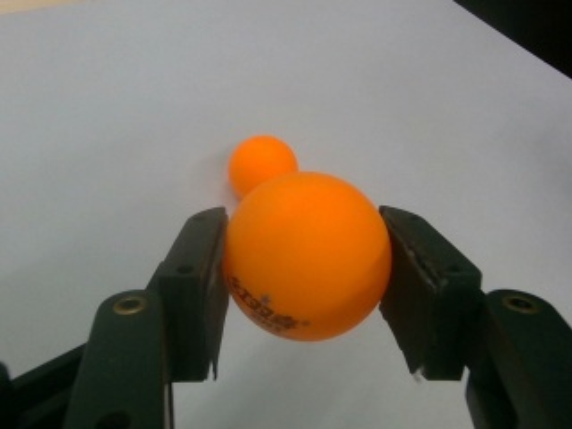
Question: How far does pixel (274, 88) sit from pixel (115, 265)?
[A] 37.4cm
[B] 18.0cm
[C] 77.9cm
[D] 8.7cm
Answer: [B] 18.0cm

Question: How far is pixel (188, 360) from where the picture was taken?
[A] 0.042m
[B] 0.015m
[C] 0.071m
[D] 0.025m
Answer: [C] 0.071m

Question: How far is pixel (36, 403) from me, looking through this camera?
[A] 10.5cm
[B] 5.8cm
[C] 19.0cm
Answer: [B] 5.8cm

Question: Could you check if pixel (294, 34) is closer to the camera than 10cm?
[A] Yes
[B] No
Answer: [B] No

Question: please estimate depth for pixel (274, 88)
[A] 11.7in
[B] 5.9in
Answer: [A] 11.7in

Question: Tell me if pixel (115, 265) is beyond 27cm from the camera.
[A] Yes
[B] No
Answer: [B] No

